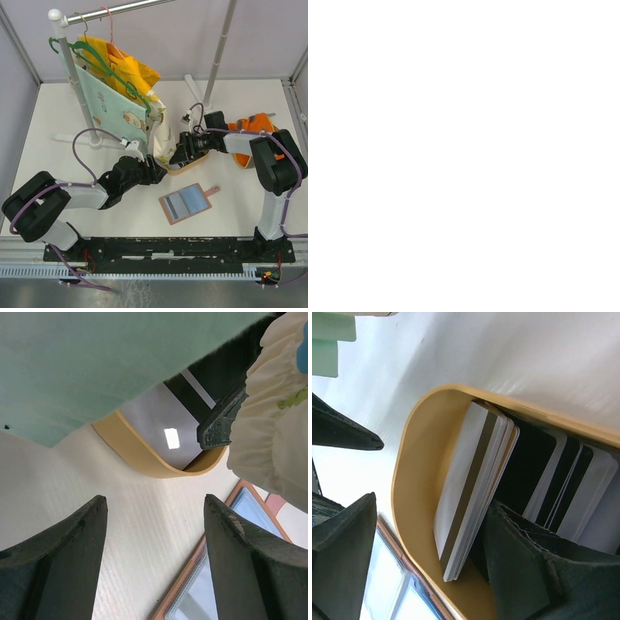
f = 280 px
Q: Along the tool's pointing axis, how far past the tip is the tan dish at (x=406, y=459) (centimetres)?
A: 2.9 cm.
Q: sideways move needed to align with the tan dish at (x=406, y=459) (centimetres)?
A: Left by 1.3 cm.
Q: To center the gripper on the credit cards at (x=474, y=485), go left or right?
A: Right.
